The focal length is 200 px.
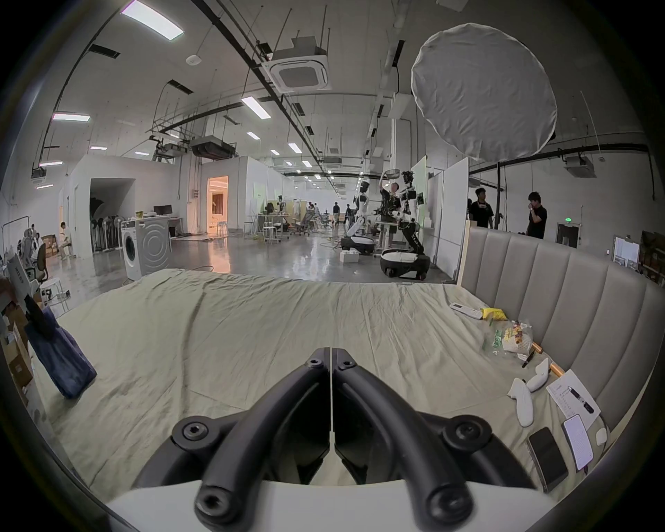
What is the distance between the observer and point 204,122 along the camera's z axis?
16.403ft

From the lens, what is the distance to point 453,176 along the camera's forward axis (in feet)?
8.07

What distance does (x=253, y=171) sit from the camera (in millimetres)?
6517

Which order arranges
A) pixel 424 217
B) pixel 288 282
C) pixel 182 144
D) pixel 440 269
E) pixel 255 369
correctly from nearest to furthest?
pixel 255 369 → pixel 288 282 → pixel 440 269 → pixel 424 217 → pixel 182 144

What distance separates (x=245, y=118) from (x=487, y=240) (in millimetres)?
7970

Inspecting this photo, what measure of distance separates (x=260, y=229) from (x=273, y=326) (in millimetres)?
6639

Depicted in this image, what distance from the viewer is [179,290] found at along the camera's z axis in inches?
29.70

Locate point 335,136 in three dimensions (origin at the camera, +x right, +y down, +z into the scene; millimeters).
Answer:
(122, -5168, 6753)

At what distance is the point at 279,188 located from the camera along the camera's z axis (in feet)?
23.32

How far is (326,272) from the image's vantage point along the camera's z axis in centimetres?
296.1

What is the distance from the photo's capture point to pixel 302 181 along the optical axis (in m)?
6.98

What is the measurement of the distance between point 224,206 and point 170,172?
2805mm

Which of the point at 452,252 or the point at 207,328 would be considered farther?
the point at 452,252

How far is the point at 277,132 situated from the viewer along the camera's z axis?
20.340ft

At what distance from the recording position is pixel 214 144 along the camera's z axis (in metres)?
5.05

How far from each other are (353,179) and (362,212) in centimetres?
367.0

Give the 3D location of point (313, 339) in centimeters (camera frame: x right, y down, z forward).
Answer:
(-5.6, 20.9, 53.9)

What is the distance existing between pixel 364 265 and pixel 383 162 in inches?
207.63

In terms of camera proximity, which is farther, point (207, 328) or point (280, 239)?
point (280, 239)

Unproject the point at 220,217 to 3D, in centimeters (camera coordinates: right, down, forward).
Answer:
(-440.7, -191.0, 677.4)

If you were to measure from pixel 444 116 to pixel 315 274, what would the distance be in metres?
2.47

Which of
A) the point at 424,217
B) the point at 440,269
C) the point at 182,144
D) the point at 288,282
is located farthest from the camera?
the point at 182,144

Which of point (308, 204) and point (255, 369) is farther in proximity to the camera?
point (308, 204)
